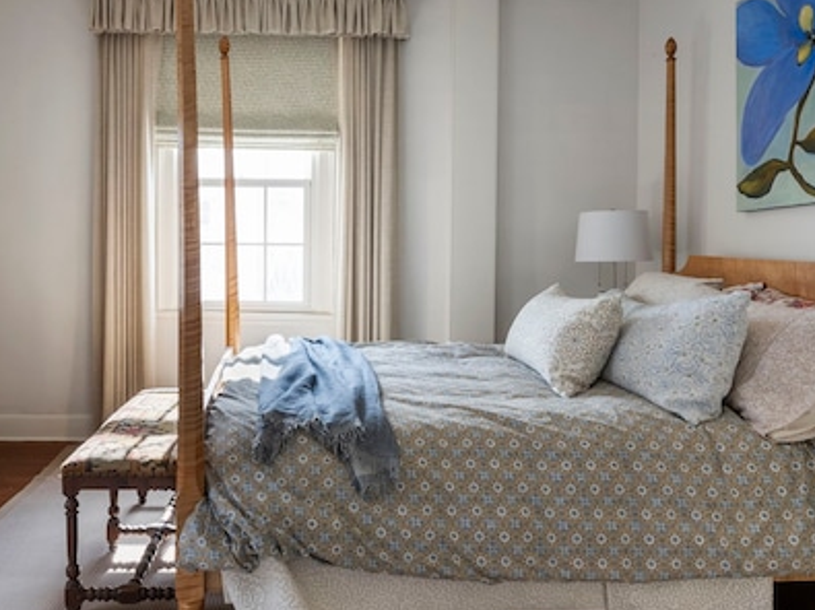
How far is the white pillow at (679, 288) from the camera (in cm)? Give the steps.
Edge pixels: (626, 288), (721, 288)
True size ≈ 38.1 cm
Size in the image = 721 - 626 = 95 px
Focal length ≈ 720 px
Depth = focal length · true size / size in the image = 720 · 38.1 / 95 = 288.8 cm
